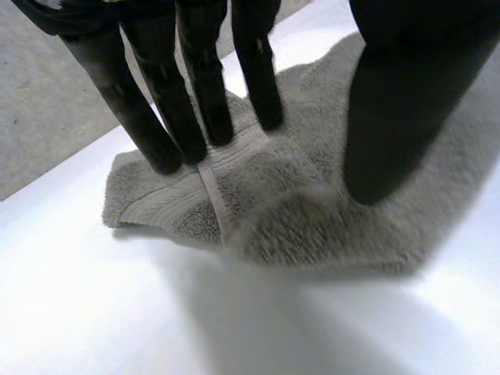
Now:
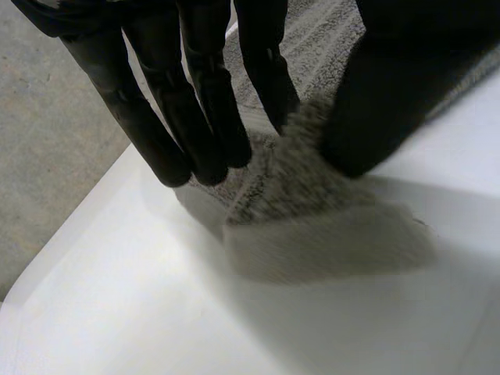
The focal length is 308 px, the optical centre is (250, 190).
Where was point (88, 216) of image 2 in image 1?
out of view
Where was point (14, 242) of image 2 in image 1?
out of view
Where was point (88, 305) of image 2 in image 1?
out of view
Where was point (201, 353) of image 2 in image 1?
out of view
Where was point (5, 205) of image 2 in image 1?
out of view
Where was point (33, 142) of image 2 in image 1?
out of view
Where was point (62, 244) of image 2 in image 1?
out of view
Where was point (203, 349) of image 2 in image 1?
out of view
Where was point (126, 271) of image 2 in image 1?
out of view
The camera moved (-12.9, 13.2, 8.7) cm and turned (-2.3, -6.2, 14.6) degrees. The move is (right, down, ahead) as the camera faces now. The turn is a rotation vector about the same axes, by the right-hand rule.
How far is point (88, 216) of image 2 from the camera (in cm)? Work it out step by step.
In image 1: out of view, so can't triangulate
Depth by eye: about 40.5 cm
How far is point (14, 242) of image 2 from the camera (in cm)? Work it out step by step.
In image 1: out of view, so can't triangulate
Depth by eye: about 47.7 cm
